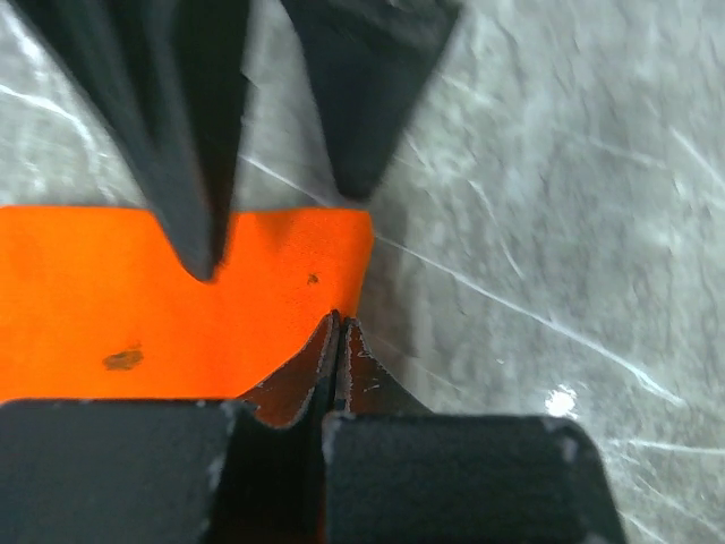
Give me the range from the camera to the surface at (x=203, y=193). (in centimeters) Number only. 10.5
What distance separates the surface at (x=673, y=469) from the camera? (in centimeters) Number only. 16.9
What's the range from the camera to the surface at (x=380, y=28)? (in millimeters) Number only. 161
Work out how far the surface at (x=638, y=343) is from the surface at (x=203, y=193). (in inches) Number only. 6.7
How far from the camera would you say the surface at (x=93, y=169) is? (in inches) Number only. 8.9
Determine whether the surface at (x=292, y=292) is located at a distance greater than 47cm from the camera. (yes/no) No.
